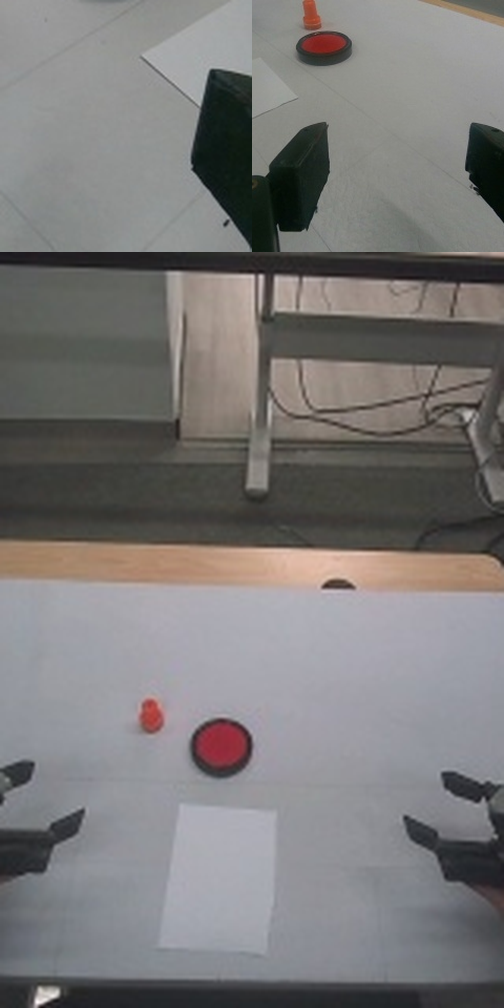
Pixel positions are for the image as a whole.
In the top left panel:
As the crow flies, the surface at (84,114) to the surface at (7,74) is 1.6 inches.
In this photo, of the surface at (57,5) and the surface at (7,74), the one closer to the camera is the surface at (7,74).
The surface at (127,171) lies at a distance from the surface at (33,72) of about 2.5 inches.
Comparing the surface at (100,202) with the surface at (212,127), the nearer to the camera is the surface at (212,127).
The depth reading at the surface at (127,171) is 7.4 inches.
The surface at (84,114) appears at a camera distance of 7.8 inches.
